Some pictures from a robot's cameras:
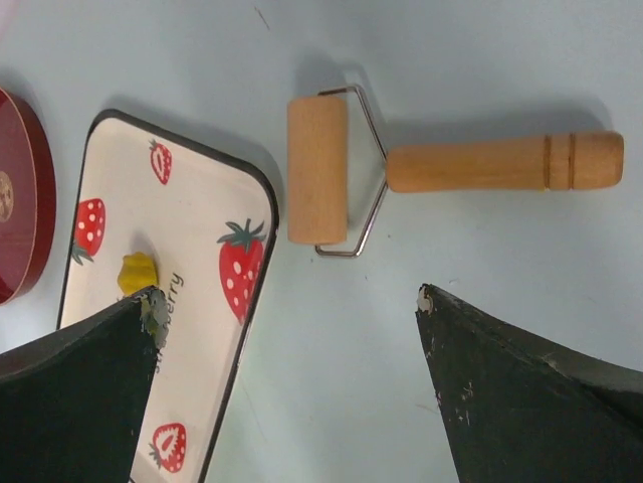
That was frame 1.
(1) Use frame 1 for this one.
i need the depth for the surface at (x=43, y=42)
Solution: About 0.501 metres from the camera.
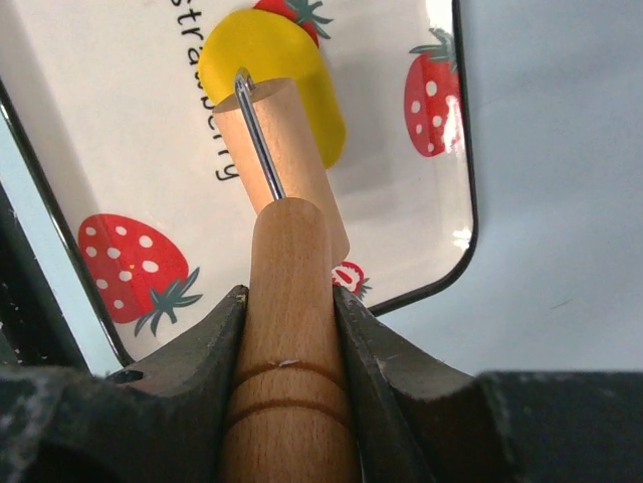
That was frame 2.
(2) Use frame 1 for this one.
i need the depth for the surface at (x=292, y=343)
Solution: 0.335 metres or so.
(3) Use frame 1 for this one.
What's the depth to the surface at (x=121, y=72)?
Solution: 0.426 metres, roughly.
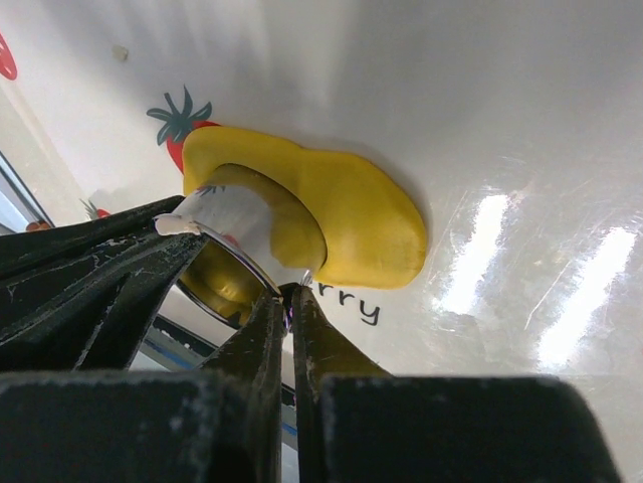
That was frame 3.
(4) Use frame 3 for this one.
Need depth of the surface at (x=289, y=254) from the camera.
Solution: It's roughly 0.137 metres from the lens.
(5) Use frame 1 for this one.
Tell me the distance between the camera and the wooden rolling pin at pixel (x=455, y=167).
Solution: 0.241 metres or so.
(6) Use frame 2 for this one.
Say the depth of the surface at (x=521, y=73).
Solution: The depth is 0.320 metres.
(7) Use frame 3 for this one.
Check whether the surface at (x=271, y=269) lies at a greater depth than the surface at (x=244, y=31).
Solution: yes
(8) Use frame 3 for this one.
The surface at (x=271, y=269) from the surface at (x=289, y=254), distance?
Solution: 0.009 metres or so.
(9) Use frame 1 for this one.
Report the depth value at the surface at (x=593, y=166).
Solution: Looks like 0.210 metres.
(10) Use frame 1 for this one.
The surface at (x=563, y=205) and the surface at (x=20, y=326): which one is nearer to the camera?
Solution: The surface at (x=563, y=205) is closer to the camera.
